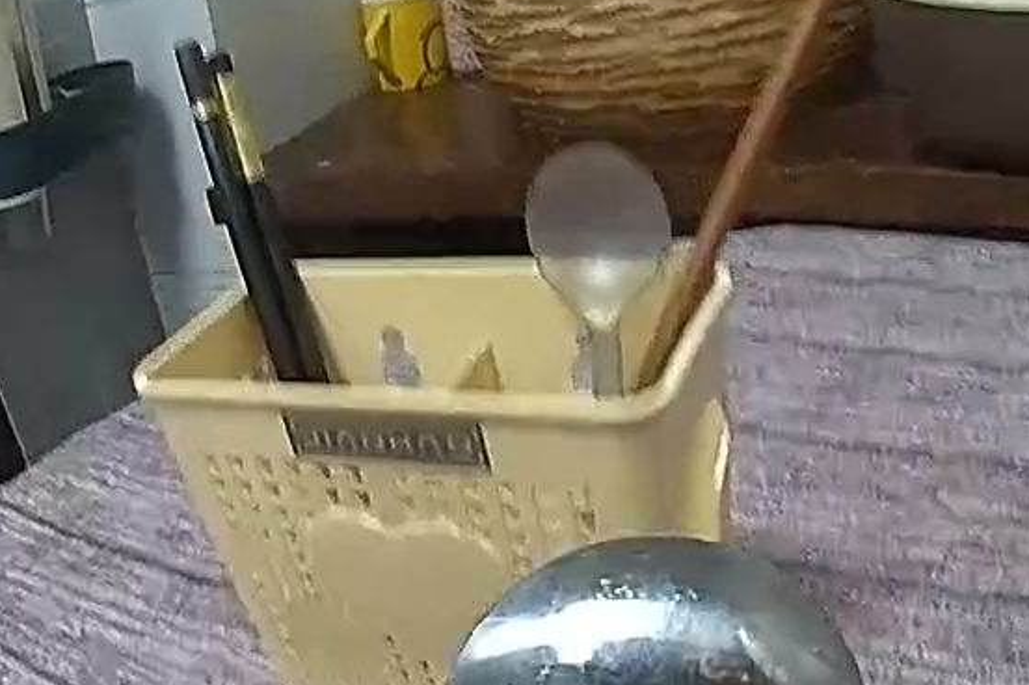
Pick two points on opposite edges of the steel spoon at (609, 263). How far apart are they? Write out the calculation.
Physical size ≈ 3.3 cm
Edges: (551, 287), (670, 239)
Size in pixels = √((670 - 551)² + (287 - 239)²) = 128 px
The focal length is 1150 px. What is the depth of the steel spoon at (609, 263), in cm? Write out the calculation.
Depth = focal length · physical size / size in pixels = 1150 · 3.3 / 128 = 29.6 cm
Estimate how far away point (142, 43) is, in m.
0.986
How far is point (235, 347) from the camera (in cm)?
30.5
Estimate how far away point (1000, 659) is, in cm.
36.5
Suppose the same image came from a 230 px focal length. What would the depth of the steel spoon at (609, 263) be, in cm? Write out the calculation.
Depth = focal length · physical size / size in pixels = 230 · 3.3 / 128 = 5.9 cm
